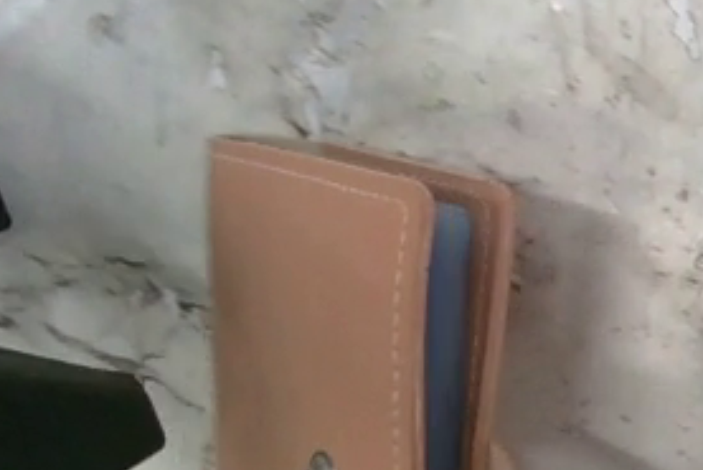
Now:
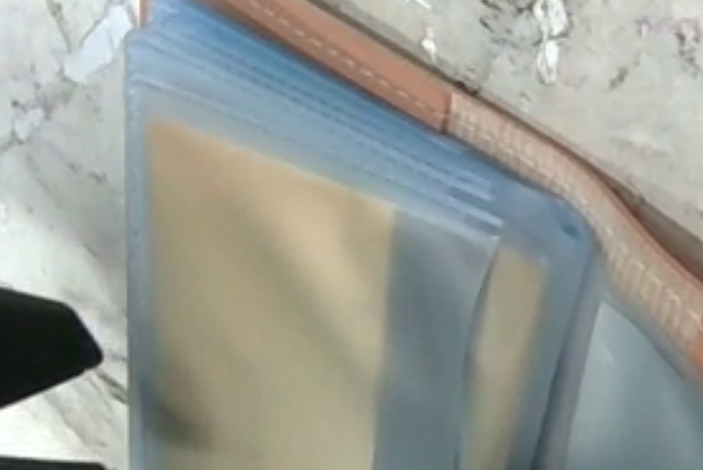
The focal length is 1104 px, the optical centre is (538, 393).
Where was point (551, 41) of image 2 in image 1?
out of view
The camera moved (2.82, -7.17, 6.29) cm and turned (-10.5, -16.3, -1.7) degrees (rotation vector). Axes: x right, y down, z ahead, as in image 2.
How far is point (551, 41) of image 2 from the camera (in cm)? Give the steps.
Match in image 1: out of view, so can't triangulate
Depth ≈ 11.9 cm
